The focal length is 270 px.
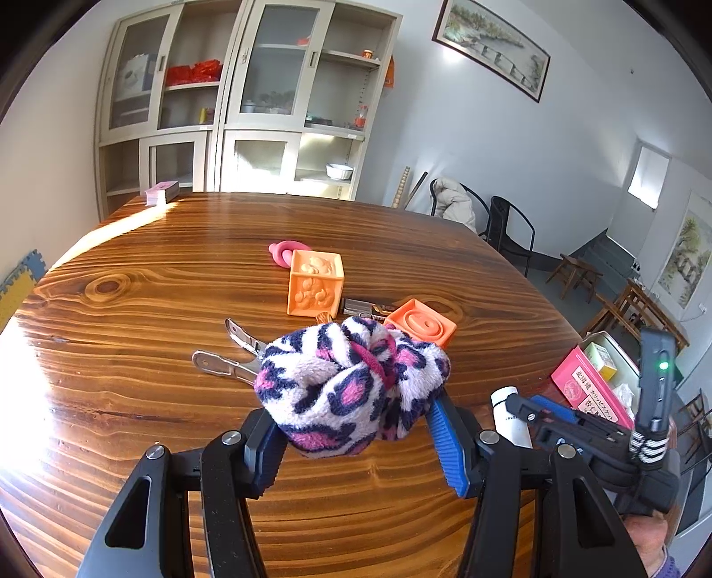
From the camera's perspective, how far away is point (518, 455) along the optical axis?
0.064 meters

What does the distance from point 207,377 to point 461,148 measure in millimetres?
2279

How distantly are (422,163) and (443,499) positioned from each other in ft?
6.976

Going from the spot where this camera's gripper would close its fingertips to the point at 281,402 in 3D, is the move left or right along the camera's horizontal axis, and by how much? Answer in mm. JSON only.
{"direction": "left", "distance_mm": 24}

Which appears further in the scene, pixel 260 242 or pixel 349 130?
pixel 349 130

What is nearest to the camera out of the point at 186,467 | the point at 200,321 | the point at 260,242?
the point at 186,467

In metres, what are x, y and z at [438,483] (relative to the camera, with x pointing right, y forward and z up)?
(0.059, 0.173, -0.129)

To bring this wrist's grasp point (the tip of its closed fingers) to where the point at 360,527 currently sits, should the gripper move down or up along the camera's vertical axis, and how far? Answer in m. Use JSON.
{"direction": "down", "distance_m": 0.105}

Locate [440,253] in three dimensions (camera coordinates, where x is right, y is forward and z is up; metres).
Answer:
(0.161, 0.527, 0.119)

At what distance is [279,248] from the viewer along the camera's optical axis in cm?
34.3

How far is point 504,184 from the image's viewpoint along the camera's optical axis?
2.072 metres

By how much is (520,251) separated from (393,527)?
8.029 ft

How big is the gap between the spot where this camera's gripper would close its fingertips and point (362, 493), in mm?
93

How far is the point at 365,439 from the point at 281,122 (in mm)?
1530

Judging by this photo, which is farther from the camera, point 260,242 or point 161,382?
point 260,242

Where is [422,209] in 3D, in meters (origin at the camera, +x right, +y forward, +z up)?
(0.479, 1.985, 0.804)

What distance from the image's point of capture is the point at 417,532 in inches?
5.48

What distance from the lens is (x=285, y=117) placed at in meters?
1.122

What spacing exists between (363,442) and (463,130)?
7.584 ft

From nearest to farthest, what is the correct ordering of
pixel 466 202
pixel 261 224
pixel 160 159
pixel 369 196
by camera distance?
pixel 261 224, pixel 160 159, pixel 466 202, pixel 369 196

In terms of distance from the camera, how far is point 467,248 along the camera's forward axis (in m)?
0.600

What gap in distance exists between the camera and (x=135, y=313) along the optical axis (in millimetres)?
227

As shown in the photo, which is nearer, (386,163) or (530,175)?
(386,163)

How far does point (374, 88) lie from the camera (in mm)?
1135

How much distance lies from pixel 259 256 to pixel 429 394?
0.341 metres

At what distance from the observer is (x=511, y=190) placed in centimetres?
212.8

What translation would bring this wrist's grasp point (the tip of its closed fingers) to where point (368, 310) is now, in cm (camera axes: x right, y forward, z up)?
(0.9, 17.7, 3.8)
